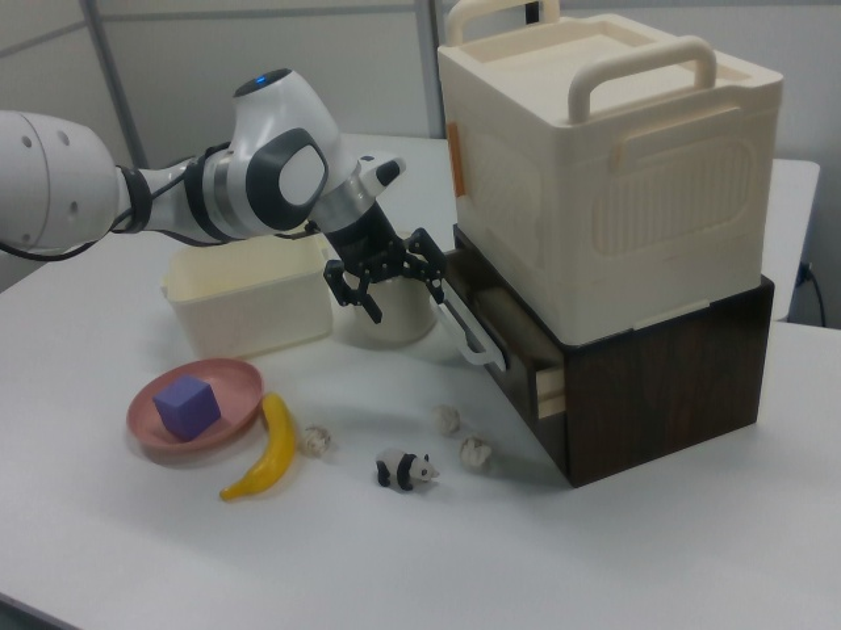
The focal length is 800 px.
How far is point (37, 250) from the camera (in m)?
0.620
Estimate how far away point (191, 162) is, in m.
0.850
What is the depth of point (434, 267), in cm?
97.3
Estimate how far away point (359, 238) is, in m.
0.926
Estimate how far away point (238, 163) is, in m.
0.791
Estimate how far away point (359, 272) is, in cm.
99.1
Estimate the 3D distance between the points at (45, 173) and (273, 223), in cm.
24.8
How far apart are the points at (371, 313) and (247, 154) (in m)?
0.310
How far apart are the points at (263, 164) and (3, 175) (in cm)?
26.4
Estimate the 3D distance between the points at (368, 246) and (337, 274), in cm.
8.9
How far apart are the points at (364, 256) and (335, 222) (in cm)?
6.0
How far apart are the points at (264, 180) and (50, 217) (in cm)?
22.7
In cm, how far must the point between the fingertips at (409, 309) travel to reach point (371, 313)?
5.0
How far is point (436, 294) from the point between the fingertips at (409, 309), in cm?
5.3
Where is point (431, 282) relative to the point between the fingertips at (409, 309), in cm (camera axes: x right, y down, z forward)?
2.9, -3.3, -4.2
